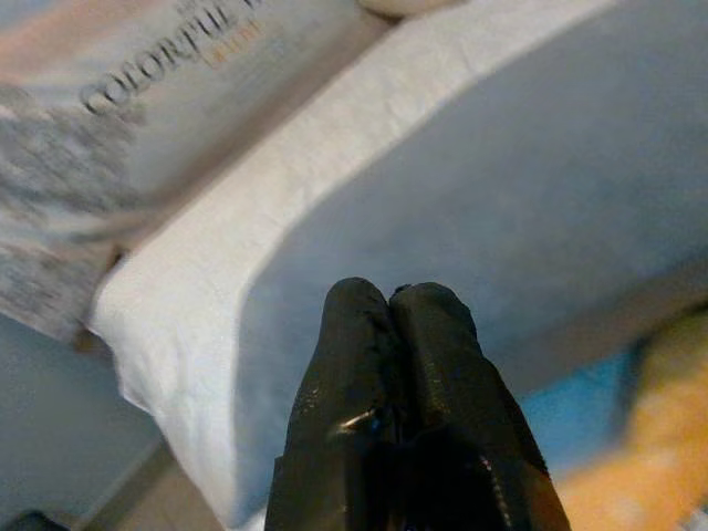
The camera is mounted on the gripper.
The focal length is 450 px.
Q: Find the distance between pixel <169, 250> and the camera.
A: about 912 mm
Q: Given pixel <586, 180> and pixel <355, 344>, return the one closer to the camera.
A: pixel <355, 344>
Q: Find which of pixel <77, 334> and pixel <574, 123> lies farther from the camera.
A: pixel <77, 334>
